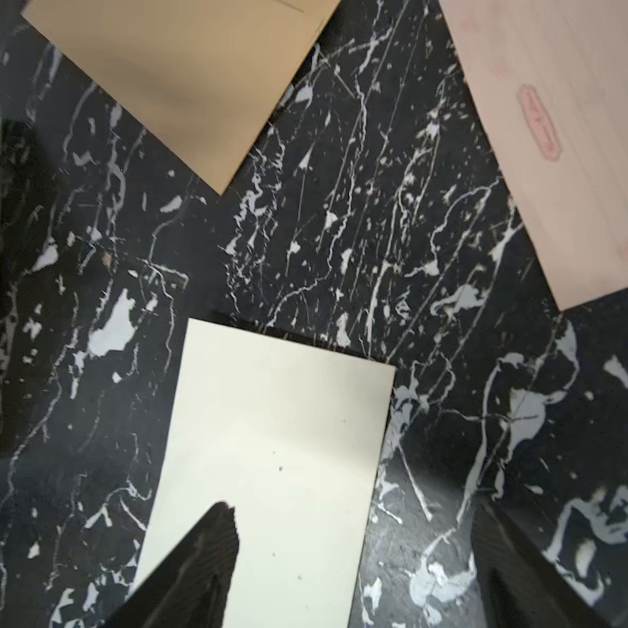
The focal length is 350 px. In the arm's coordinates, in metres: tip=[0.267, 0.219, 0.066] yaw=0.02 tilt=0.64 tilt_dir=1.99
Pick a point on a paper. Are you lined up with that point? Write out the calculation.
Paper: pixel (282, 408)
Spot straight below the gripper: (395, 462)
Offset right in the image: about -0.054 m
Offset up in the image: about 0.019 m
Image right, in the arm's axes = (cos(yaw), sin(yaw)) = (cos(0.02), sin(0.02)) = (1.000, 0.020)
Image up, in the arm's axes = (-sin(yaw), cos(yaw)) = (-0.020, 1.000)
Move = offset right * image right + offset up * image up = -0.054 * (1.000, 0.020) + 0.019 * (-0.020, 1.000) = (-0.054, 0.018) m
Target = tip + move = (0.267, 0.219) + (-0.054, 0.018) = (0.213, 0.237) m
Length of the move = sqrt((-0.054)^2 + 0.018^2) = 0.057 m
Lined up (within 0.02 m)? 0.057 >= 0.02, so no
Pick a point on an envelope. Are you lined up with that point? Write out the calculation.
Envelope: pixel (194, 64)
Spot straight below the gripper: (395, 462)
Offset right in the image: about -0.113 m
Offset up in the image: about 0.196 m
Image right, in the arm's axes = (cos(yaw), sin(yaw)) = (cos(0.02), sin(0.02)) = (1.000, 0.020)
Image up, in the arm's axes = (-sin(yaw), cos(yaw)) = (-0.020, 1.000)
Move = offset right * image right + offset up * image up = -0.113 * (1.000, 0.020) + 0.196 * (-0.020, 1.000) = (-0.117, 0.194) m
Target = tip + move = (0.267, 0.219) + (-0.117, 0.194) = (0.150, 0.413) m
Length of the move = sqrt((-0.117)^2 + 0.194^2) = 0.227 m
Lined up (within 0.02 m)? 0.227 >= 0.02, so no
